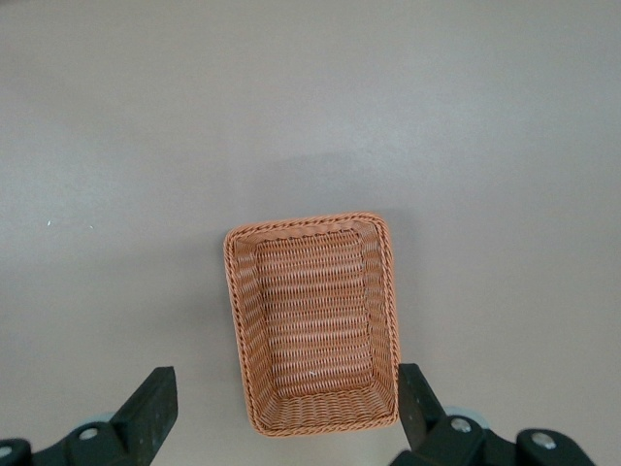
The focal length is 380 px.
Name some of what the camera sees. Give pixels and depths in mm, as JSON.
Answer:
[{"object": "basket", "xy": [312, 325], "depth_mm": 619}]

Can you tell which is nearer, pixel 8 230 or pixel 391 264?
pixel 391 264

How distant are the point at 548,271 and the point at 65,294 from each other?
79.8 centimetres

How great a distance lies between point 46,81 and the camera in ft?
1.906

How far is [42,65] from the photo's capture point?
57.8 centimetres

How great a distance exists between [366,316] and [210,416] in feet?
1.065

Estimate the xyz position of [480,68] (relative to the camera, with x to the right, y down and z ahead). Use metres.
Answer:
(0.251, -0.249, 0.558)

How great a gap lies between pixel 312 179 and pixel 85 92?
380mm

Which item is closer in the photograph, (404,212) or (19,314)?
(404,212)

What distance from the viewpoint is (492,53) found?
0.554 metres

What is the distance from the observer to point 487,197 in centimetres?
58.6

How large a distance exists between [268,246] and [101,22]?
42.4cm

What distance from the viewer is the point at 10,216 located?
2.012 feet

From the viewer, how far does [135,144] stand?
1.936ft

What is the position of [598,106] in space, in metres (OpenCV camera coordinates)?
(0.429, -0.193, 0.560)

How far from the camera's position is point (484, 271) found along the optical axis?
0.602 metres

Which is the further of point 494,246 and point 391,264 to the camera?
point 494,246

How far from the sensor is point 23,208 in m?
0.610
